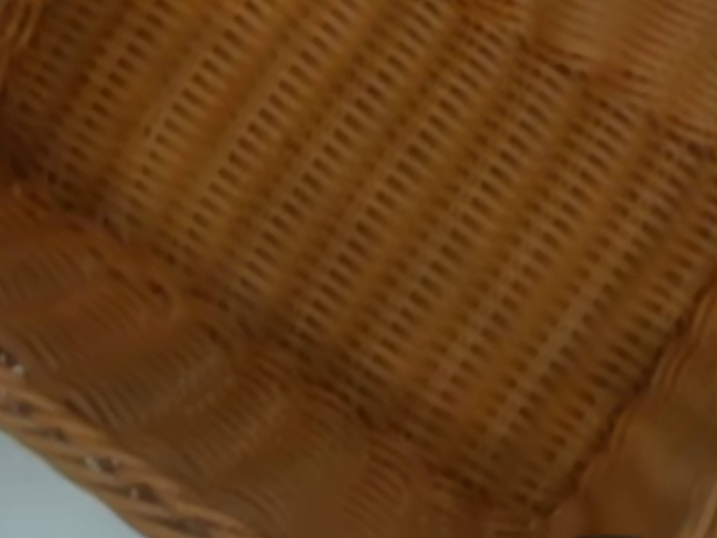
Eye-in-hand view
### Can you tell how far the point at (560, 269) is from the camera (centimetres)? Answer in JSON.
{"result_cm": 33.7}

### Tell me how far into the scene the point at (647, 197) sits, measured from the camera. Use centimetres. Answer in JSON.
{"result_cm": 33.5}

### At what distance from the camera does the point at (88, 89) appear (centimetres)? Answer in JSON.
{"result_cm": 37.0}

### Tell me how far into the scene the point at (459, 415) sits, measured from the camera. Use centimetres. Answer in JSON.
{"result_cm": 33.7}

### How far is the point at (365, 205) from me, looking through this camera (centimetres)? Answer in JSON.
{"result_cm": 35.0}

### How far is it from the point at (365, 205) over to the point at (560, 269) (centimetres)? Answer in JSON.
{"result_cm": 6.2}

### I need to know if the point at (530, 107) is closer than 26 cm to the camera. Answer in JSON.
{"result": false}

